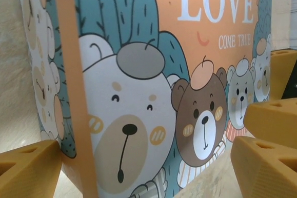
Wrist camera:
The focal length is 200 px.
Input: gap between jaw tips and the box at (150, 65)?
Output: Distance from the claw tips to the box at (150, 65) is estimated at 1.6 inches.
